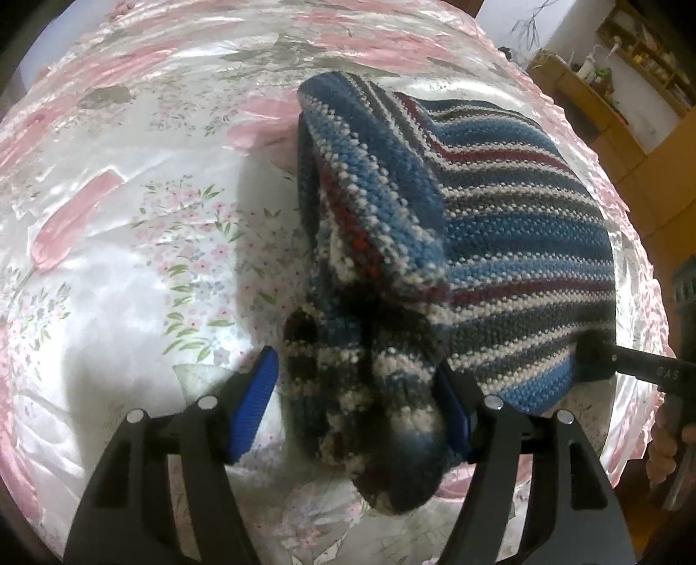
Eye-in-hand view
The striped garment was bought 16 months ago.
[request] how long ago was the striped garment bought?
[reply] 16 months ago
[request] Distance of the spot at pixel (280,508) from the lens in meters?
[reply] 0.093
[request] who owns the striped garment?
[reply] can't tell from the photo
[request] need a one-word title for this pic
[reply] Knitwear
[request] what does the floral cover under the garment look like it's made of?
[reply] It looks like a shiny, satin-like fabric.
